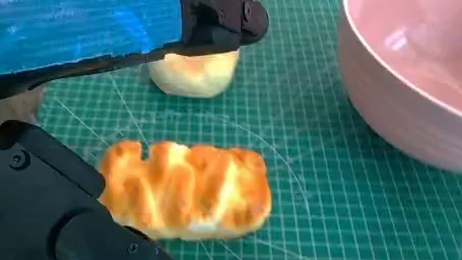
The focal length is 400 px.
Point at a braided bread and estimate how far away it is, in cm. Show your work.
Location: (188, 190)
Endpoints: (184, 239), (186, 145)
Span in pixels = √((186 - 184)² + (239 - 145)²) = 94 px
Real span ≈ 5.8 cm
Depth = focal length · real span / span in pixels = 400 · 5.8 / 94 = 24.7 cm
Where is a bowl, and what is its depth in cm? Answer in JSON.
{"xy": [432, 55], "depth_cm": 34.7}
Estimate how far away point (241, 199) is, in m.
0.237
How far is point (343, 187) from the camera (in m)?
0.288
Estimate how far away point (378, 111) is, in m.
0.257
